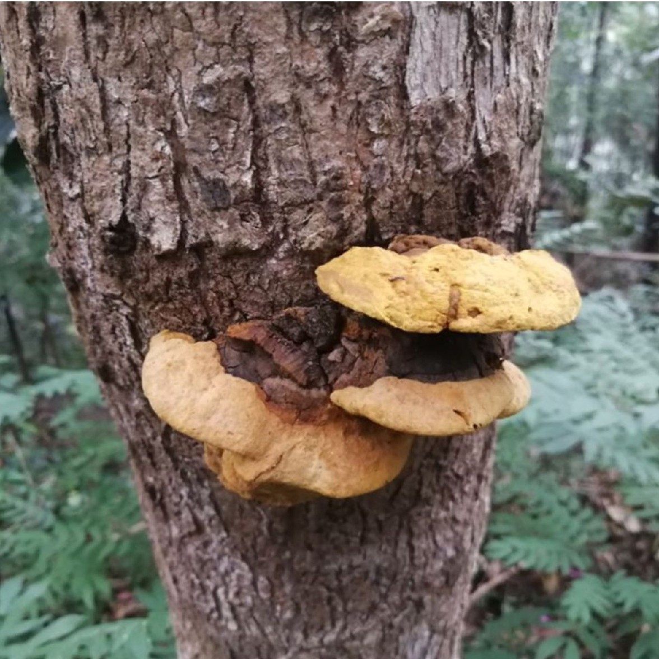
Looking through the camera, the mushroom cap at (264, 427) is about 44.9 cm away.
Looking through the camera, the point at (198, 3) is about 41.6 cm away.
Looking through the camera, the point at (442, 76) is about 44.9 cm away.
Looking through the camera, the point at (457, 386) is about 44.5 cm away.
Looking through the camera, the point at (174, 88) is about 43.4 cm away.
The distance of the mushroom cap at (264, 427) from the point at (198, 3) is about 19.7 cm.
